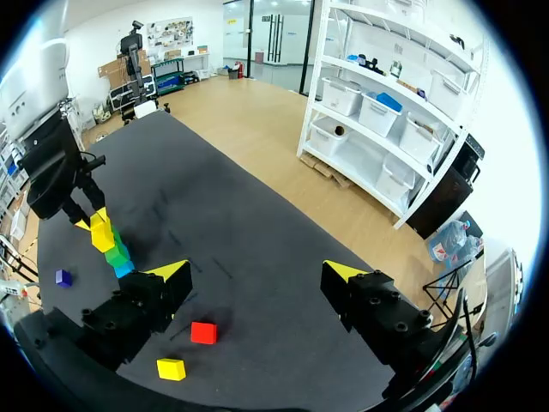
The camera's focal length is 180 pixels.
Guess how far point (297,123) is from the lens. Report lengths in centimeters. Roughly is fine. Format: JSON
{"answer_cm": 209}
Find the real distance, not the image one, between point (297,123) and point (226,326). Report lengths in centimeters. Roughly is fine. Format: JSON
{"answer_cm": 225}
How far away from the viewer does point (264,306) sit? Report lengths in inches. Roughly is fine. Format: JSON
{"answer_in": 9}
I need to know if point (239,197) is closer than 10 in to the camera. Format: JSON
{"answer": false}
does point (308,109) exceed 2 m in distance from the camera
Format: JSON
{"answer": false}
